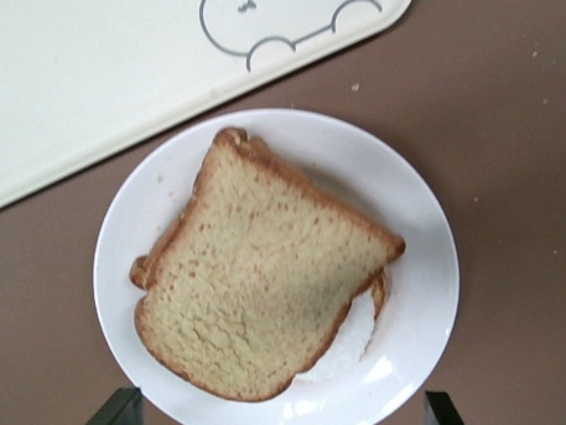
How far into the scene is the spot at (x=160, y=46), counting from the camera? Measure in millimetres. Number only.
295

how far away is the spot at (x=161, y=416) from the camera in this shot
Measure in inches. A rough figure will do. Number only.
14

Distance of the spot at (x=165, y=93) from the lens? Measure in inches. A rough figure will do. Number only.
12

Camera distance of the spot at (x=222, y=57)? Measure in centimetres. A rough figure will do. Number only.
29

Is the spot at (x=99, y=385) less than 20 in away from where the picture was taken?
yep

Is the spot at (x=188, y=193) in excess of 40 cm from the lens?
nope

